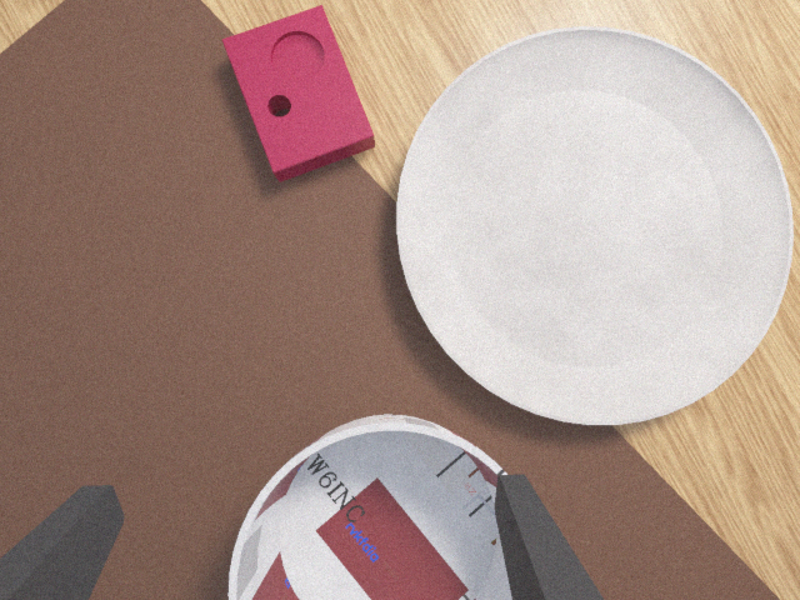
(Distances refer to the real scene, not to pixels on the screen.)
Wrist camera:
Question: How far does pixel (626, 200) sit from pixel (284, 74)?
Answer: ~8 in

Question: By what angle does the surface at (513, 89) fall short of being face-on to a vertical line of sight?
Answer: ~22 degrees

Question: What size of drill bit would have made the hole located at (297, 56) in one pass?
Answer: ~1 in

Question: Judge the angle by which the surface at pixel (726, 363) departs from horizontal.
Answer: ~37 degrees

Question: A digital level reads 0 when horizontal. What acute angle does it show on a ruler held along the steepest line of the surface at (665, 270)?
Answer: ~0 degrees

